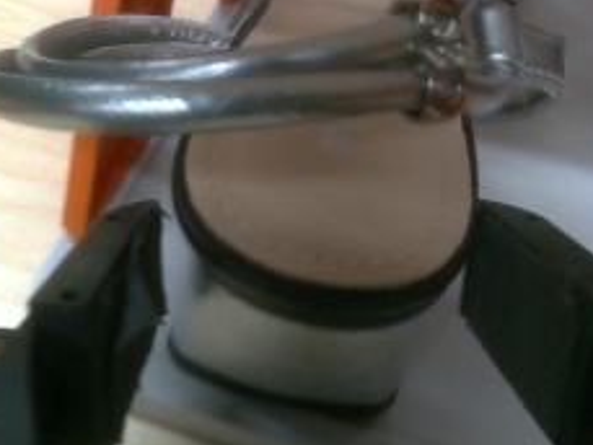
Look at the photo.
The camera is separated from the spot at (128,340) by eight centimetres.
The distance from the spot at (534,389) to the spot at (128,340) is six centimetres.
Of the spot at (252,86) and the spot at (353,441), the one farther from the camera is the spot at (353,441).
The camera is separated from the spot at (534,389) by eight centimetres.
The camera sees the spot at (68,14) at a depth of twenty centimetres.
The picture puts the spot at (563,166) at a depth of seventeen centimetres.
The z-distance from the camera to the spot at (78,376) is seven centimetres.
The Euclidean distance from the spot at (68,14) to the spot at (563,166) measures eighteen centimetres.
